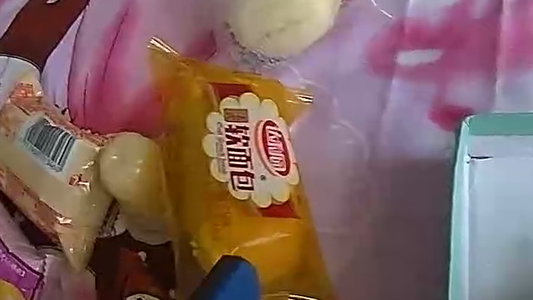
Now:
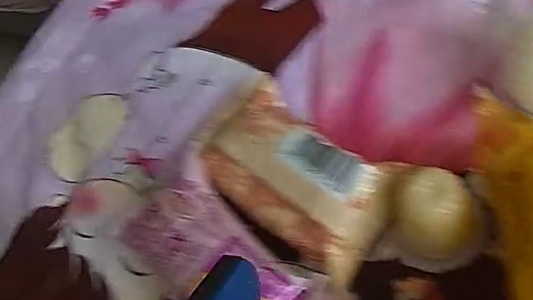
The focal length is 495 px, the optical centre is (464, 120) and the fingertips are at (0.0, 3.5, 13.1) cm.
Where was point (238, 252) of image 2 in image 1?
out of view
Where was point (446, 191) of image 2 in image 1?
[132, 156]
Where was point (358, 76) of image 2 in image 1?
[106, 52]
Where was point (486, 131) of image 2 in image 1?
[155, 85]
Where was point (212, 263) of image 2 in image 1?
out of view
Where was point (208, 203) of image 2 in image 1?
out of view
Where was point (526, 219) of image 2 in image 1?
[173, 177]
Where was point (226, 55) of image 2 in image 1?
[12, 56]
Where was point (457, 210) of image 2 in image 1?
[142, 175]
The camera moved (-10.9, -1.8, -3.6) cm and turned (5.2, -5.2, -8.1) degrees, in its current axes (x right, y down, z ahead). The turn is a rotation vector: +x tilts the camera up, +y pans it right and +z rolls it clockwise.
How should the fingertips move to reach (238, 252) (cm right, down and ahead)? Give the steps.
Match in image 1: out of view, so can't triangulate
Depth ≈ 18.5 cm
Right of the camera ≈ -9.4 cm
Down from the camera ≈ 5.5 cm
From the fingertips = (right, down, depth) - fingertips = (-9.4, 5.5, 18.5) - (0.0, 3.5, 13.1) = (-9.4, 2.0, 5.4) cm
Would the fingertips close on that exact spot? no
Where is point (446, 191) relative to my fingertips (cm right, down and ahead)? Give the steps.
Match in image 1: (132, 156)
Lens distortion: too large to triangulate
Depth ≈ 20.5 cm
Right of the camera = (x - centre x) · depth / focal length = (446 - 464) · 20.5 / 495 = -0.7 cm
Down from the camera = (y - centre y) · depth / focal length = (191 - 120) · 20.5 / 495 = 2.9 cm
From the fingertips = (right, down, depth) - fingertips = (-0.7, 2.9, 20.5) - (0.0, 3.5, 13.1) = (-0.7, -0.6, 7.4) cm
Would the fingertips close on that exact spot? no
